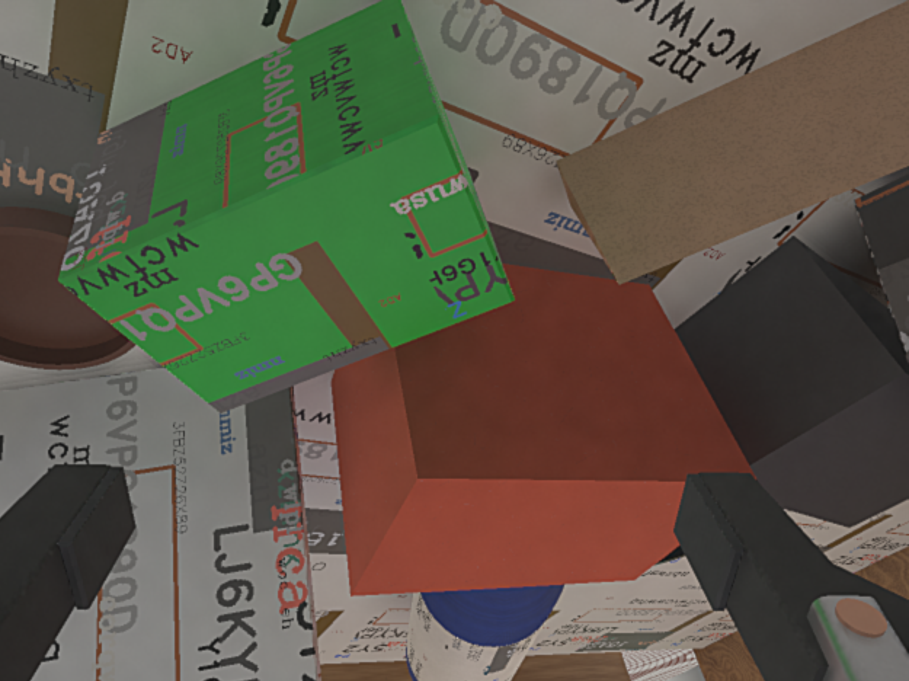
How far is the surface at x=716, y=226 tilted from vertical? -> ~0°
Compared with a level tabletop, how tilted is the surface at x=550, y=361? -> ~90°
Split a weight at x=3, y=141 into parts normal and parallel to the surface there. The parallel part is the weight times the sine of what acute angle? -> ~0°
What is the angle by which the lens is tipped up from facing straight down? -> ~50°
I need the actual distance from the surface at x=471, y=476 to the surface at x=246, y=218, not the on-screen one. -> ~70mm
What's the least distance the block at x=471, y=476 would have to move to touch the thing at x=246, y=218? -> ~11mm
